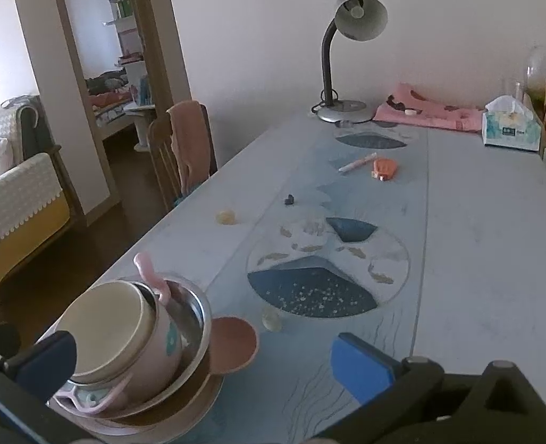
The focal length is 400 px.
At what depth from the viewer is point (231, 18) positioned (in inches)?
53.59

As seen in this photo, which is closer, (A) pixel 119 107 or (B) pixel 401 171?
(B) pixel 401 171

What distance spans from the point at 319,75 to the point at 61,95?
5.250 feet

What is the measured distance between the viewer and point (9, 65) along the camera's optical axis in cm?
186.0

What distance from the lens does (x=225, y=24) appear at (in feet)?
4.53

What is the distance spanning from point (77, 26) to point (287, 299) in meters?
3.98

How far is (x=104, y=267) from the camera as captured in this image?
1.95 meters

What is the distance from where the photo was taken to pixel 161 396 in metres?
0.31

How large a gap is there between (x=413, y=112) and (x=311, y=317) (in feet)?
2.92

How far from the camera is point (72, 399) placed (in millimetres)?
302

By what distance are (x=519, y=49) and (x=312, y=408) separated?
1284mm

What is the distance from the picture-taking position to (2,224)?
5.436 ft

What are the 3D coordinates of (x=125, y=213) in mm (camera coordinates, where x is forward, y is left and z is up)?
(2457, 954, 60)

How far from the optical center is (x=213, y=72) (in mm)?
1513

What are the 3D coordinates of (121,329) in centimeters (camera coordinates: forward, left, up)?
(33.3, 13.7, -9.9)

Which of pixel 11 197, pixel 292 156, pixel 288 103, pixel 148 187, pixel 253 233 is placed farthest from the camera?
pixel 148 187

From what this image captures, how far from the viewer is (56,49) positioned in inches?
77.41

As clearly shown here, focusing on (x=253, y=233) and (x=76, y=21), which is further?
(x=76, y=21)

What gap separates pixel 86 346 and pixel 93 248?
1979 mm

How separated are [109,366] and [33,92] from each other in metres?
2.22

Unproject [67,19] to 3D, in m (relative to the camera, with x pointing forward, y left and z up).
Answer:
(2.001, 1.222, 1.297)

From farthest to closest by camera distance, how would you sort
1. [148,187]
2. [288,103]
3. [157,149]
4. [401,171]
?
[148,187] → [288,103] → [157,149] → [401,171]

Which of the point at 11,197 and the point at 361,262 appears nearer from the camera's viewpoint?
the point at 361,262
